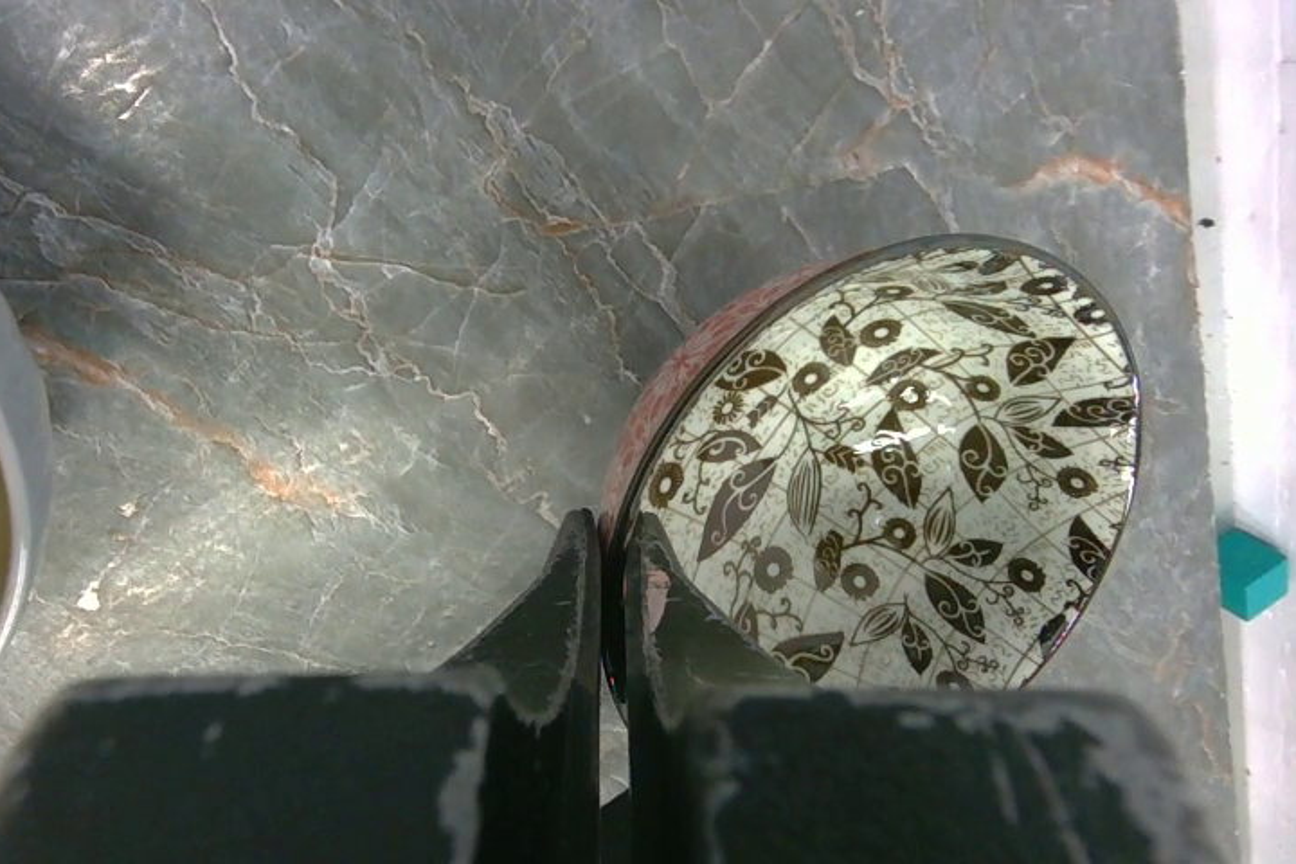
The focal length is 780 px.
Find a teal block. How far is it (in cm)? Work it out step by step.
Location: (1251, 566)
Opposite edges: (1253, 537), (1257, 615)
Size in the image = √((1257 − 1253)² + (615 − 537)²) = 78 px
Actual size ≈ 3.5 cm
Depth = focal length × actual size ÷ size in the image = 780 × 3.5 ÷ 78 = 35.0 cm
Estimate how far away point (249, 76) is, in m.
0.149
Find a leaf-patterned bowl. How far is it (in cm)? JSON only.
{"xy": [875, 459], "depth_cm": 19.0}
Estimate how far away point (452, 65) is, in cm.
16.1
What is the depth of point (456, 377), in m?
0.186
